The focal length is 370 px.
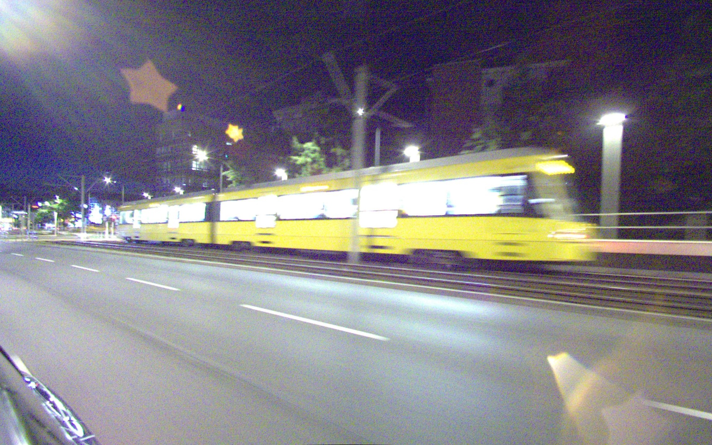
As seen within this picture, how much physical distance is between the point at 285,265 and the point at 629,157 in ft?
88.0

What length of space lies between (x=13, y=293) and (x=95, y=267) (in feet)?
20.0

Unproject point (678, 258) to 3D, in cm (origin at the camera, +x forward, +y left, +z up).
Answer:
(1087, -964, -106)

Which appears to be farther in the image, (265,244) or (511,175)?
(265,244)

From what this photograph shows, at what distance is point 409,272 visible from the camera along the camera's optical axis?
11.2 m

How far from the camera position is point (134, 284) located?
381 inches

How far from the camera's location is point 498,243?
10972 mm

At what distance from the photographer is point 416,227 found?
1287 centimetres

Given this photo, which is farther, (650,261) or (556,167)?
(650,261)

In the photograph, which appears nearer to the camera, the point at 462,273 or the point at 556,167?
the point at 556,167

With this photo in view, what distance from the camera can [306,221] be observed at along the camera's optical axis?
55.0 ft

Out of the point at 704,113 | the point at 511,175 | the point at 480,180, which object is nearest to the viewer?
the point at 511,175

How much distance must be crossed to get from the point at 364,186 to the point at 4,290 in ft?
36.1

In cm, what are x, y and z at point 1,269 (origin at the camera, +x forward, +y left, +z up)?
(1454, 1372, -182)

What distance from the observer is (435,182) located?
12523mm

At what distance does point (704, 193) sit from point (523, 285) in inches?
931

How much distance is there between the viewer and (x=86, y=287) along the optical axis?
30.8 feet

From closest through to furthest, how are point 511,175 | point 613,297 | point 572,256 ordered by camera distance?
point 613,297 < point 572,256 < point 511,175

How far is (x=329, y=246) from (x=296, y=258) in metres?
2.95

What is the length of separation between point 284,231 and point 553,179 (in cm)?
1172

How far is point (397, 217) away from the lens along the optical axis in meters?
16.1

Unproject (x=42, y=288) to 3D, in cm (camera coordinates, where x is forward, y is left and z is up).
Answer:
(952, 792, -167)

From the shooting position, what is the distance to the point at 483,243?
11.3 m
